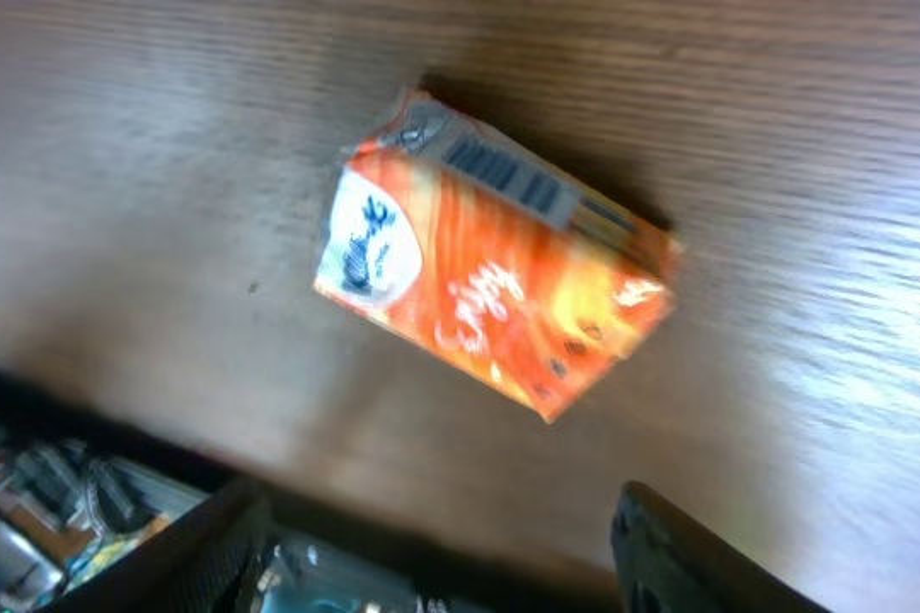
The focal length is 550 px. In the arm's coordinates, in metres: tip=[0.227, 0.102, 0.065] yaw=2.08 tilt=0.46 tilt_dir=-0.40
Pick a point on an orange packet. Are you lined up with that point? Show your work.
Orange packet: pixel (484, 256)
Where the gripper would land: (515, 324)
Offset right in the image ≈ -0.009 m
Offset up in the image ≈ 0.017 m
Image right, in the arm's axes = (cos(yaw), sin(yaw)) = (cos(2.08), sin(2.08)) = (-0.487, 0.873)
Image up, in the arm's axes = (-sin(yaw), cos(yaw)) = (-0.873, -0.487)
Move = offset right · image right + offset up · image up = -0.009 · (-0.487, 0.873) + 0.017 · (-0.873, -0.487) = (-0.010, -0.016) m
New position = tip + move = (0.227, 0.102) + (-0.010, -0.016) = (0.217, 0.086) m
Length of the move = √((-0.010)² + (-0.016)²) = 0.019 m
Lined up (within 0.02 m)? 0.019 < 0.02, so yes
